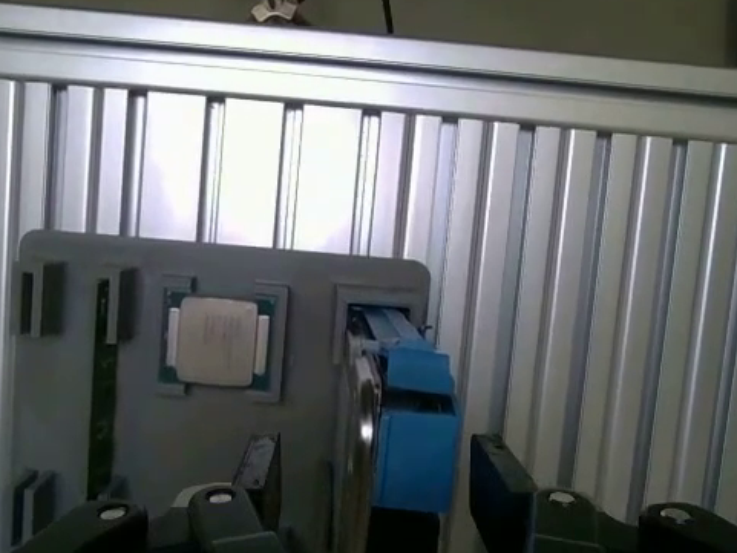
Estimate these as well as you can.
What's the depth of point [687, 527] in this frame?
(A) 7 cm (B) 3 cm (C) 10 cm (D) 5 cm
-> (C) 10 cm
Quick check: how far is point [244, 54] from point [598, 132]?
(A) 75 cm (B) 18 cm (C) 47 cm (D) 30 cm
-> (B) 18 cm
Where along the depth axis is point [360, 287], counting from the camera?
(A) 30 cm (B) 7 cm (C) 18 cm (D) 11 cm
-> (A) 30 cm
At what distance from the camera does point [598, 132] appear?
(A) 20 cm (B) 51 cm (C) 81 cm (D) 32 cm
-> (D) 32 cm
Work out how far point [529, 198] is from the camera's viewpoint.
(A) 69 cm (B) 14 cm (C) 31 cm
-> (C) 31 cm
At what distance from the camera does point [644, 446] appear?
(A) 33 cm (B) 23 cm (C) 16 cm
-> (A) 33 cm
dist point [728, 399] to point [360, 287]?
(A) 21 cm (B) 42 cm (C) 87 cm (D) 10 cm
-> (A) 21 cm
